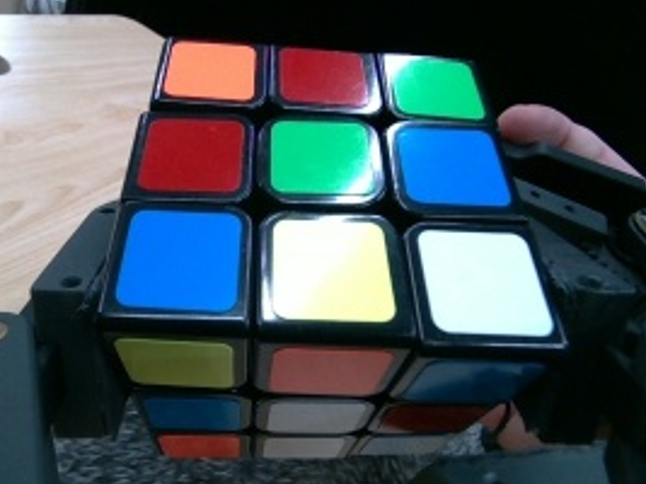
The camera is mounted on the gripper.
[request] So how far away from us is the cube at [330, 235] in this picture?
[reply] About 7.4 centimetres.
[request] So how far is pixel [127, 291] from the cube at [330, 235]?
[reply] About 2.9 centimetres.
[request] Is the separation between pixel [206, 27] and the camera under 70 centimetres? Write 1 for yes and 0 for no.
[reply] 0
